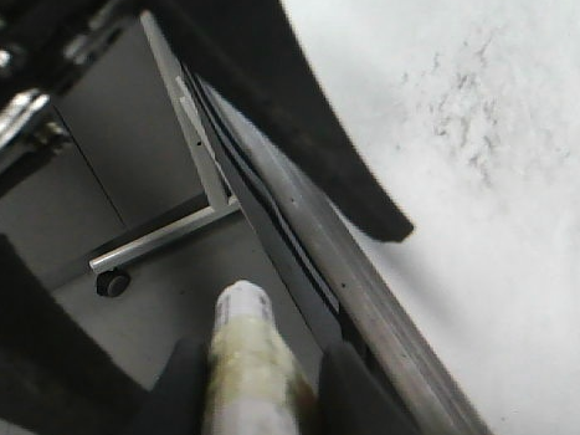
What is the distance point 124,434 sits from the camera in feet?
0.266

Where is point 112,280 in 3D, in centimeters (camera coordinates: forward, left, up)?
(127.8, 37.8, -13.4)

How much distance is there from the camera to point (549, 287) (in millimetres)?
186

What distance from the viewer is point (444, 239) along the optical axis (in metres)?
0.214

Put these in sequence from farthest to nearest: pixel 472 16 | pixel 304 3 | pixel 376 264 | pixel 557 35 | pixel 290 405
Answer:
1. pixel 304 3
2. pixel 376 264
3. pixel 472 16
4. pixel 557 35
5. pixel 290 405

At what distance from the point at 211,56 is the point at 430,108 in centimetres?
13.1

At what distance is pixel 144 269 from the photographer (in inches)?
52.36

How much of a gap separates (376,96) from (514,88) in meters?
0.057

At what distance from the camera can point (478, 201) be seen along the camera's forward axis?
205mm

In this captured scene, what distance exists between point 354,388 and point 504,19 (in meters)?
0.154

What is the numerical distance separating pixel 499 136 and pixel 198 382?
14.3cm

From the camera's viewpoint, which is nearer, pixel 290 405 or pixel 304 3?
pixel 290 405

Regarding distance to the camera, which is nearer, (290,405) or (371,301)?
(290,405)

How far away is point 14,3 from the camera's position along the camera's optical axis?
0.372 feet

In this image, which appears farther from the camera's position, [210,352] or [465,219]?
[465,219]

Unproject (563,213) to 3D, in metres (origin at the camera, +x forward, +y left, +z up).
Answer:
(0.185, -0.080, 0.001)

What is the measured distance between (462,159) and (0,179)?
145mm

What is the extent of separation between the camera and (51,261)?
1.230m

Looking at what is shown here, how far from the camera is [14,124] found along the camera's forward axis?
5.31 inches

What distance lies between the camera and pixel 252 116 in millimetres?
123

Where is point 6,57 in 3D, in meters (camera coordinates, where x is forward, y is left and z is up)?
(0.117, 0.055, 0.031)

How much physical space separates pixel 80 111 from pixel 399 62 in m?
0.817

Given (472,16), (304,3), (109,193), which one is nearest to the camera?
(472,16)
